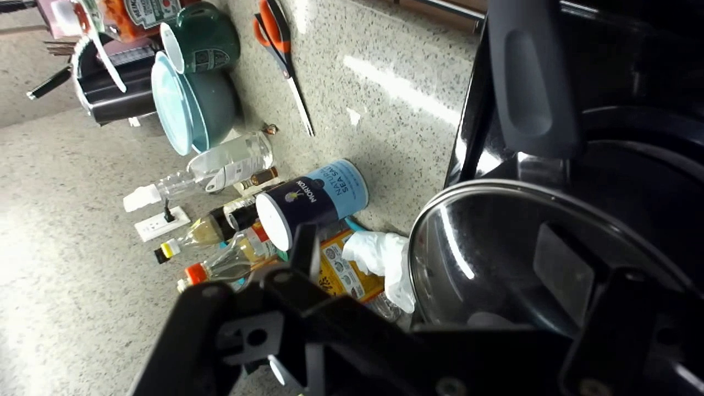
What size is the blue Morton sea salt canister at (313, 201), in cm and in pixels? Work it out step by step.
Physical size ≈ 15.3 cm
Edge pixels: (263, 227), (361, 177)
Size in the image = √((361 - 263)² + (227 - 177)²) = 110 px
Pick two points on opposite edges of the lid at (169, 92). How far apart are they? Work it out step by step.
Physical size ≈ 20.0 cm
Edge pixels: (159, 51), (184, 155)
Size in the image = √((184 - 159)² + (155 - 51)²) = 107 px
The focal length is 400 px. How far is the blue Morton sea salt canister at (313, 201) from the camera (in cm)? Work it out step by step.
Distance = focal length × physical size / size in the image = 400 × 15.3 / 110 = 55.6 cm
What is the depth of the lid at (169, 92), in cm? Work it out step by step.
Distance = focal length × physical size / size in the image = 400 × 20.0 / 107 = 74.8 cm
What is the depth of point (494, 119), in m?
0.303
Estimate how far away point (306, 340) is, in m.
0.098
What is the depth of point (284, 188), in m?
0.539
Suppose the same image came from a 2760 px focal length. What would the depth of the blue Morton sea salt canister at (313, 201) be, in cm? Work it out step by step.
Distance = focal length × physical size / size in the image = 2760 × 15.3 / 110 = 383.9 cm
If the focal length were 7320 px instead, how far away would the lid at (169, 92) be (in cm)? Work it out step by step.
Distance = focal length × physical size / size in the image = 7320 × 20.0 / 107 = 1368.2 cm
